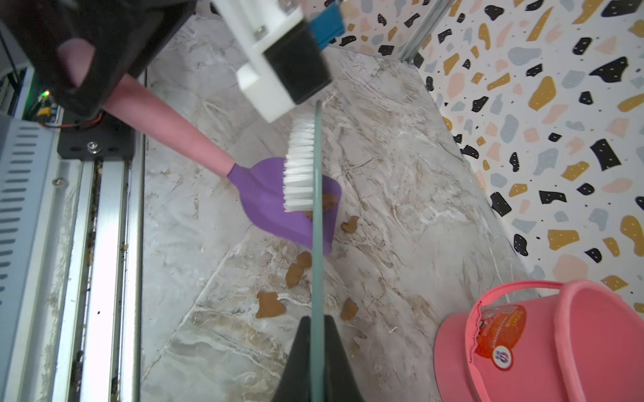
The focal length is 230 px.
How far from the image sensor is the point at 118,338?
0.748 feet

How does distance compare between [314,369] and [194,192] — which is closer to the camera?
[314,369]

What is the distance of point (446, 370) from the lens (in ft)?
1.013

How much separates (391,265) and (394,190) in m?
0.147

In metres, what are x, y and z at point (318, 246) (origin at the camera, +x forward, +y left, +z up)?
(0.093, 0.000, -0.018)

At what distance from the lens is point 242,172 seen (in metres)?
0.178

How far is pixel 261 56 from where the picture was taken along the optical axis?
11.1 cm

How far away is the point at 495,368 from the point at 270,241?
0.979 feet

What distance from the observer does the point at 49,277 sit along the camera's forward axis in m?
0.226

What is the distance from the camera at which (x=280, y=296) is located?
0.298m

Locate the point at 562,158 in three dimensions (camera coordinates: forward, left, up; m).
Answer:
(0.472, -0.513, 0.080)

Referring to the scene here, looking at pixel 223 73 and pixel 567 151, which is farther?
pixel 567 151

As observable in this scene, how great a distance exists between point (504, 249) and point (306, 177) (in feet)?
1.974

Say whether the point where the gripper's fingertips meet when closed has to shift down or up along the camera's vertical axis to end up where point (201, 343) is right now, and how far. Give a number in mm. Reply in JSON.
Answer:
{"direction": "down", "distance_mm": 98}

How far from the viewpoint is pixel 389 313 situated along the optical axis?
13.57 inches

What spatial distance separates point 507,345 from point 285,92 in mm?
331

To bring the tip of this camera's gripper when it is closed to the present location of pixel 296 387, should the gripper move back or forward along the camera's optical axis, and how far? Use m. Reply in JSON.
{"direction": "back", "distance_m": 0.034}

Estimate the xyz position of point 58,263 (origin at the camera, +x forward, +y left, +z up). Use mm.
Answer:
(232, 266, -62)

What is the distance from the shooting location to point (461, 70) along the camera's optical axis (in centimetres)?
63.3

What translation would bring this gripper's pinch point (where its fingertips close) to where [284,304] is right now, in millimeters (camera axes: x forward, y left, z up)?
(201, 43, -77)

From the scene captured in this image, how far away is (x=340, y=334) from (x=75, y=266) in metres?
0.313

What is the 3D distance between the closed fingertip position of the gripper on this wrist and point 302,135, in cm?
9.6

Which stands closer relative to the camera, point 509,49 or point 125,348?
point 125,348

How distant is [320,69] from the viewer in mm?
118

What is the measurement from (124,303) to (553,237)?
0.767 m

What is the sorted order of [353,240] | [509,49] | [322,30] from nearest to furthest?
[322,30], [353,240], [509,49]

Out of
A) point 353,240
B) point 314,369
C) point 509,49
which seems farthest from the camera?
point 509,49
